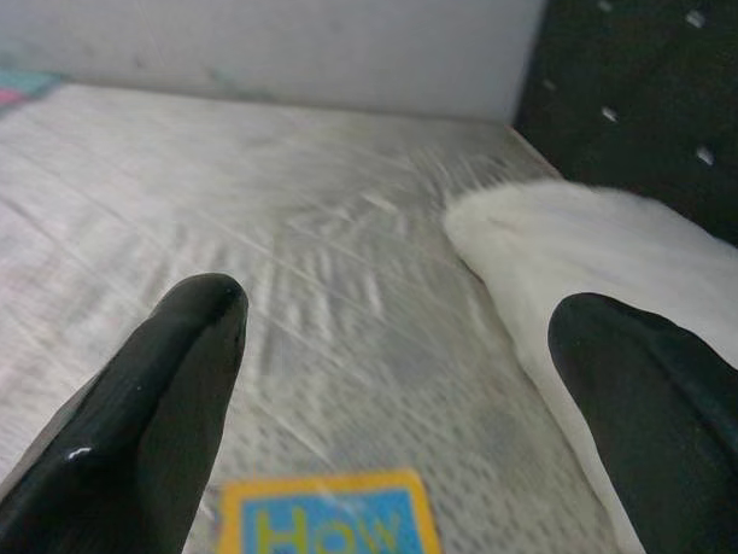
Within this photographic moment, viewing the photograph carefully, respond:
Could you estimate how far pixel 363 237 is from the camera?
786mm

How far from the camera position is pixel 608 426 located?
0.08 metres

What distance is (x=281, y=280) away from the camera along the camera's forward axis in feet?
2.15

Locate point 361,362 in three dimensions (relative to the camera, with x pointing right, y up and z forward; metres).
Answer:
(-0.008, -0.095, 0.545)

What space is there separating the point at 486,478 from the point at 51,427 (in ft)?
1.45

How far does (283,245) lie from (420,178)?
404 mm

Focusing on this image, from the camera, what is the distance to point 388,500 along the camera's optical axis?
1.332ft

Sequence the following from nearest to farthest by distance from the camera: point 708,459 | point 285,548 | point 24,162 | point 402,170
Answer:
1. point 708,459
2. point 285,548
3. point 24,162
4. point 402,170

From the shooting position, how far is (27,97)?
112.4 cm

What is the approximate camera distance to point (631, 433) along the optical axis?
7.7 centimetres

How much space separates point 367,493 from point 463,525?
8.3cm

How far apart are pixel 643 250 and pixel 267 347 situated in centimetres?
41.4

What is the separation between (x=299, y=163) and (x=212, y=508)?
749mm

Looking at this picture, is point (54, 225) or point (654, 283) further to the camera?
point (54, 225)

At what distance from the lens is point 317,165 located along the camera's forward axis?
1.01m

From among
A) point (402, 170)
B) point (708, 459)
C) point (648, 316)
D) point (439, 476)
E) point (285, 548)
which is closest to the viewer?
point (708, 459)

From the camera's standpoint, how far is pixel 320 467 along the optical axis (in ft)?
1.41

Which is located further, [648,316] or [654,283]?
[654,283]

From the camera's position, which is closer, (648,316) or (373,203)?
(648,316)

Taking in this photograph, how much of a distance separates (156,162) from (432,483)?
78.1cm

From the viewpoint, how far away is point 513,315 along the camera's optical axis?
0.56 metres

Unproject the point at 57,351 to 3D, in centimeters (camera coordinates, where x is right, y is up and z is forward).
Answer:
(-31.8, -7.6, 50.2)

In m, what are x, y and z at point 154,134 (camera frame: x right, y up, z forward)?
(-0.453, 0.302, 1.042)
